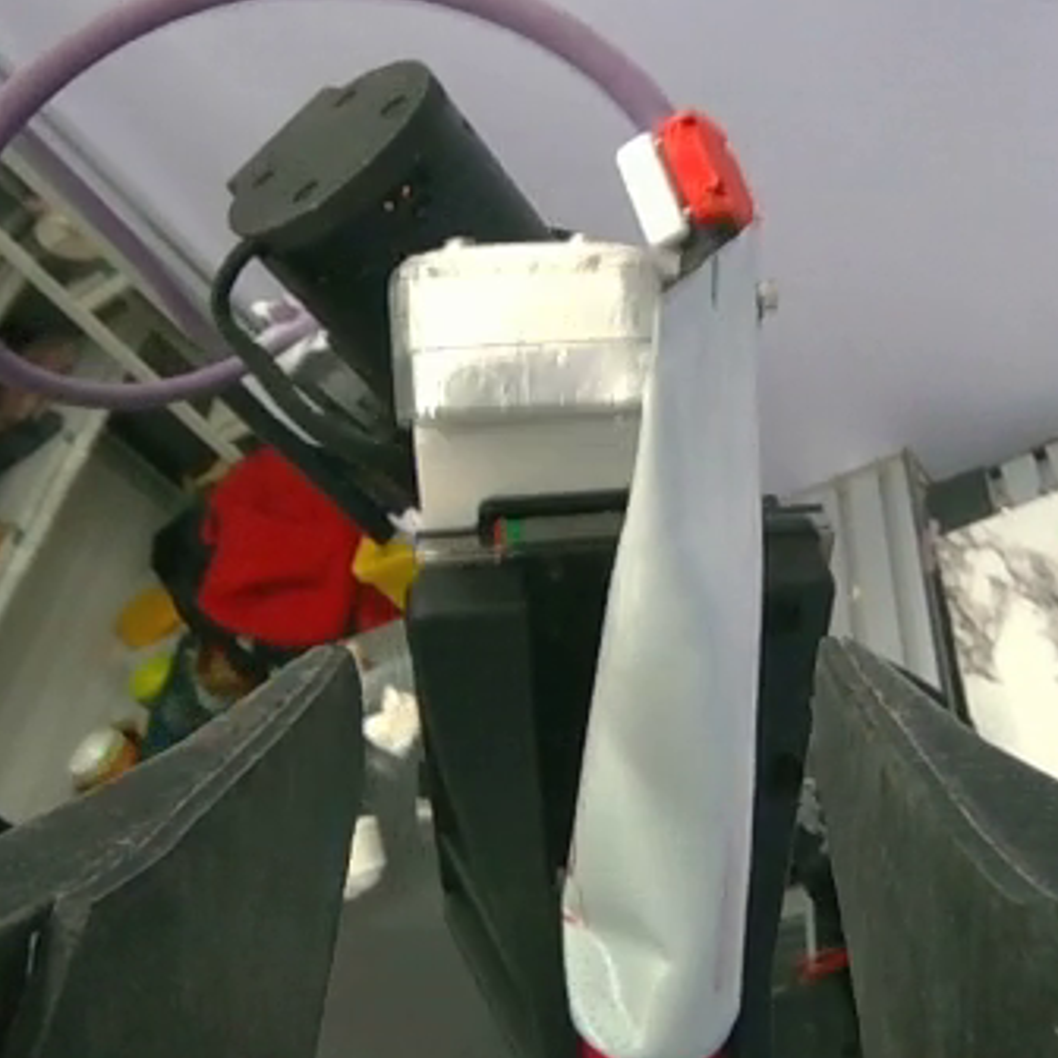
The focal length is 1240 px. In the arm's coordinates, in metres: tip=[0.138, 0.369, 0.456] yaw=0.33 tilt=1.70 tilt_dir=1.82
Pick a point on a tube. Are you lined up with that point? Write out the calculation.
Tube: pixel (672, 684)
Where the gripper would land if lowered straight down: below the picture
Offset right in the picture: about -0.005 m
Offset up in the picture: about 0.021 m
Picture right, in the arm's axes = (cos(yaw), sin(yaw)) = (cos(0.33), sin(0.33)) = (0.946, 0.324)
Picture up, in the arm's axes = (-sin(yaw), cos(yaw)) = (-0.324, 0.946)
Move = offset right * picture right + offset up * picture up = -0.005 * (0.946, 0.324) + 0.021 * (-0.324, 0.946) = (-0.012, 0.018) m
Goal = tip + move = (0.138, 0.369) + (-0.012, 0.018) = (0.126, 0.387) m
Length of the move = sqrt((-0.012)^2 + 0.018^2) = 0.022 m
Lined up (within 0.02 m)? 0.022 >= 0.02, so no
